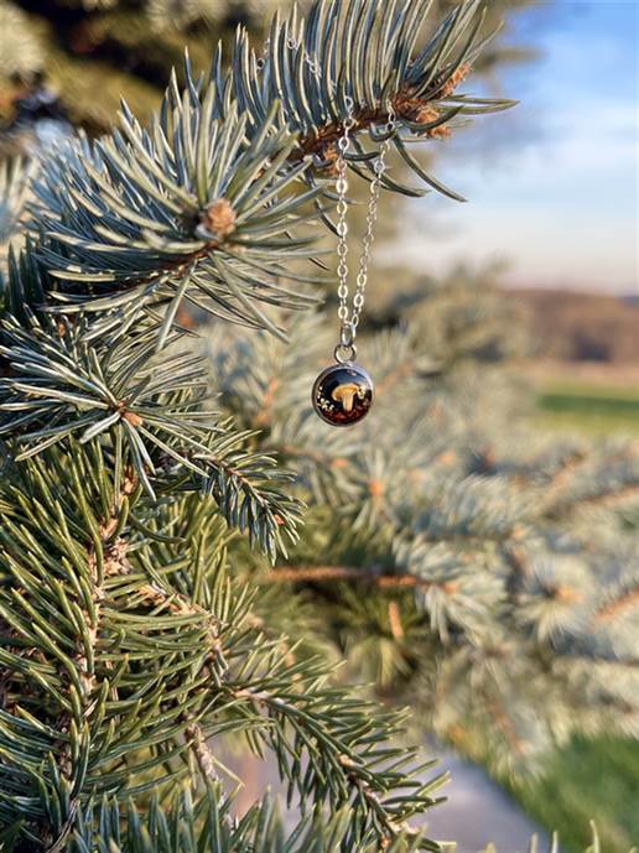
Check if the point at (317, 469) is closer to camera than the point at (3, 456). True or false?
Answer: False.
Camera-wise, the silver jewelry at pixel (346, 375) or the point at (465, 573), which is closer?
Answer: silver jewelry at pixel (346, 375)
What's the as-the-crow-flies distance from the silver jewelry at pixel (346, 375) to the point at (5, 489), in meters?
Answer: 0.068
